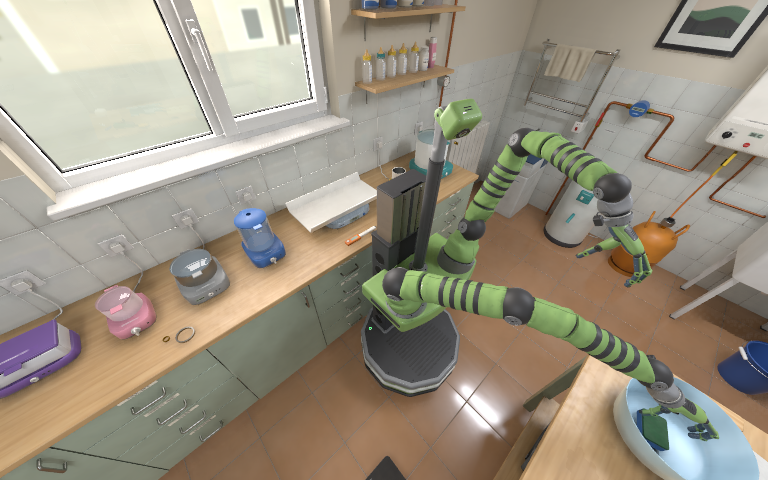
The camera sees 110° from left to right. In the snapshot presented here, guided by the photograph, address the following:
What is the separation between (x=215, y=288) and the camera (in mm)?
1164

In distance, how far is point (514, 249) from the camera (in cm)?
262.0

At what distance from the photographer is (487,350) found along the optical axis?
1911 millimetres

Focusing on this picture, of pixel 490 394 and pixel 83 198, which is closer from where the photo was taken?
pixel 83 198

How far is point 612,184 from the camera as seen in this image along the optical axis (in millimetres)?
688

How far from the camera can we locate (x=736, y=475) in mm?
734

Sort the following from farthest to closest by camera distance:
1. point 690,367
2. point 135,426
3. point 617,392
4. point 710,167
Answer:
point 710,167 > point 690,367 > point 135,426 > point 617,392

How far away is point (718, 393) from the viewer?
68.54 inches

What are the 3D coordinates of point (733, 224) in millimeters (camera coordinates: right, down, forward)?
(2633, -117, 2027)

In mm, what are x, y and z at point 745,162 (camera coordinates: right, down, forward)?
(2486, -533, 1851)

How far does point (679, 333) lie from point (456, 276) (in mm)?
2115

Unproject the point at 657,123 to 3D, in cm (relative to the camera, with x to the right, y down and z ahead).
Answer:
(210.8, -89.8, 207.4)

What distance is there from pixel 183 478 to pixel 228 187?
1.531 metres

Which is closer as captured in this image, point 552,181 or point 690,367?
point 690,367

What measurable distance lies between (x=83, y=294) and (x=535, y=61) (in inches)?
138.71

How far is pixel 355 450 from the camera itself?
59.00 inches

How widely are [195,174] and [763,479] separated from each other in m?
2.191

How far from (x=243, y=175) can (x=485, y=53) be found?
2081 millimetres

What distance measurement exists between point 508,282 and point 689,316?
4.522 ft

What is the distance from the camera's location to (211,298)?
118.2 centimetres

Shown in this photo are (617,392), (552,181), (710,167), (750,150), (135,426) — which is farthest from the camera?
(552,181)

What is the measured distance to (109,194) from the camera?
1.008 metres

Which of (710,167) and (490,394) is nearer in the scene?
(490,394)
